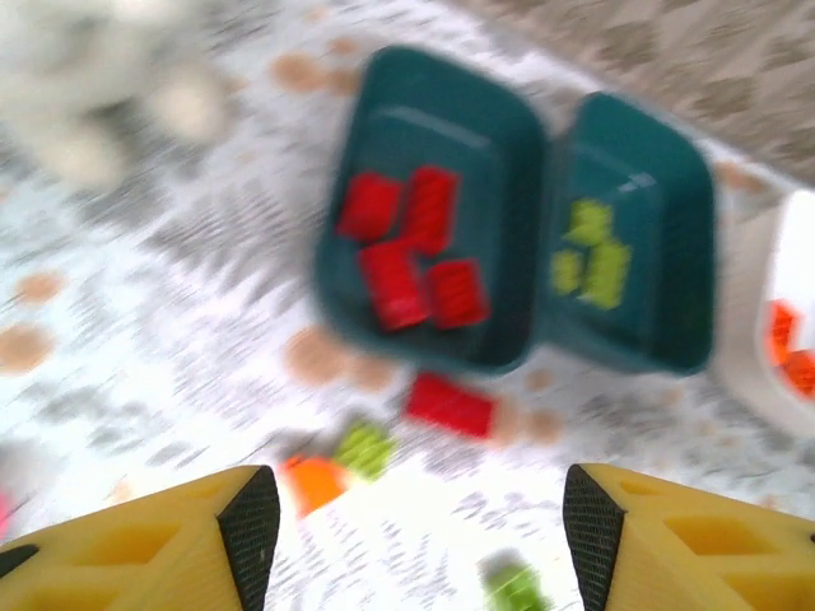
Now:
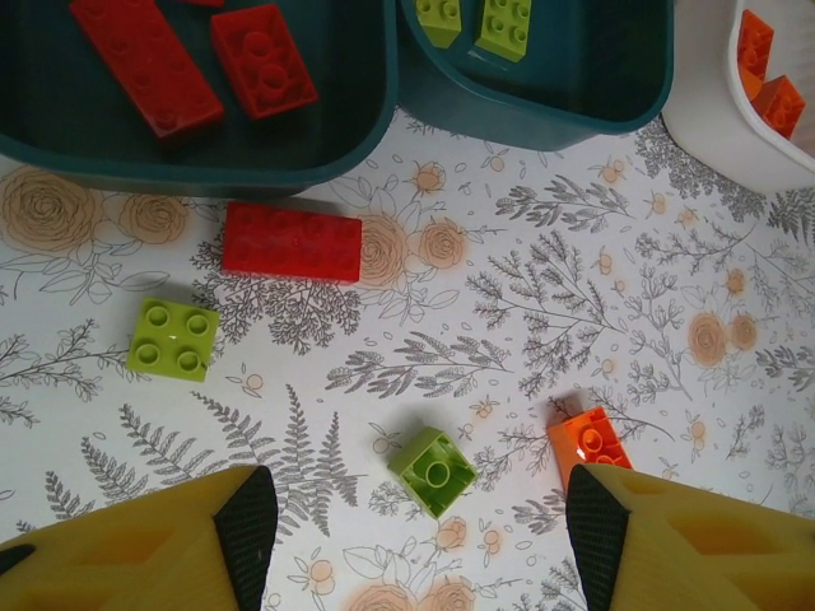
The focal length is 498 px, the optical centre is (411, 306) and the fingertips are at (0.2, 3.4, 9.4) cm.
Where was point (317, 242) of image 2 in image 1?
[464, 410]
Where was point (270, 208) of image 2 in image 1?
[441, 382]
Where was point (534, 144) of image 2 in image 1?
[615, 369]
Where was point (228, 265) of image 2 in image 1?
[407, 412]
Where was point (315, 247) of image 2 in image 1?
[462, 412]
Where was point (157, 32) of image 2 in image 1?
[399, 270]
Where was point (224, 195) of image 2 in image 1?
[416, 367]
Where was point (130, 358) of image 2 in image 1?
[335, 461]
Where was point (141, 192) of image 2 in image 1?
[367, 357]
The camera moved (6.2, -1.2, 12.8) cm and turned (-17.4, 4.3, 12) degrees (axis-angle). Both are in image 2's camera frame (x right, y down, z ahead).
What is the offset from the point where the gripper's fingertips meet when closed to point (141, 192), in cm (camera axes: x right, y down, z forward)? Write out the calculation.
Same point in image 1: (367, 357)
Lens distortion: small
With the camera's turn undone = (367, 357) rotated by (17.4, -4.3, -12) degrees = (324, 217)
Shift in x = 324 - 141 = 183 px
Pixels from centre = 324 - 411 = -87 px
Depth = (focal length · move right - pixels from centre · move ahead) / shift = (498 · 6.2 - (-87) · 12.8) / 183 = (3087.6 - (-1113.6)) / 183 = 4201.2 / 183 = 23.0 cm
Right of the camera = (x - centre x) · depth / focal length = (141 - 411) · 23.0 / 498 = -12.5 cm
Down from the camera = (y - centre y) · depth / focal length = (192 - 306) · 23.0 / 498 = -5.3 cm
Offset = (right, down, depth) - fingertips = (-12.5, -5.3, 23.0) - (0.2, 3.4, 9.4) = (-12.7, -8.7, 13.6) cm
Would the fingertips close on that exact spot? no
